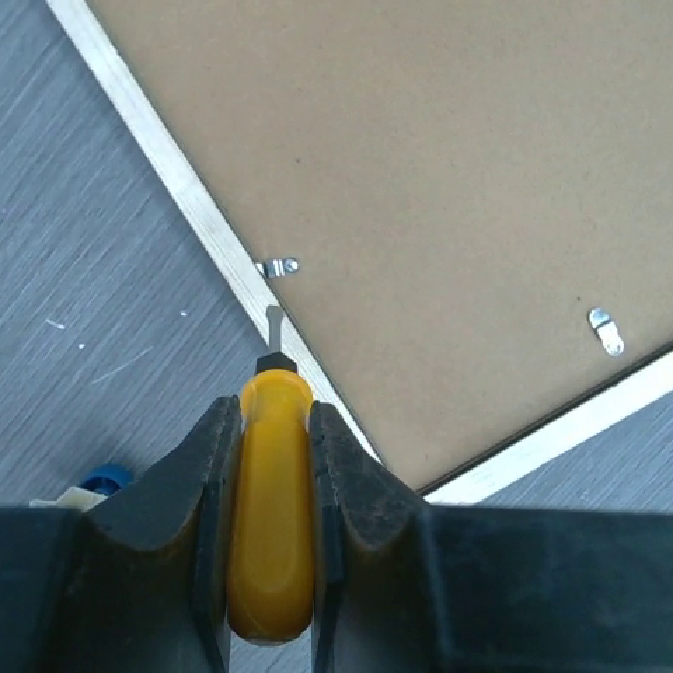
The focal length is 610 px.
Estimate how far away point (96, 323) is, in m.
0.31
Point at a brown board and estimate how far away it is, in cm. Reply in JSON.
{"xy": [519, 161], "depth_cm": 27.1}
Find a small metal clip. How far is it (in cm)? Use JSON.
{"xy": [602, 323], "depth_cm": 27.2}
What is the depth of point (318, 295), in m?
0.28
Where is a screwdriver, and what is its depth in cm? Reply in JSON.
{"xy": [275, 452], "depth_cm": 10.8}
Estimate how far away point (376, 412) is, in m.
0.29
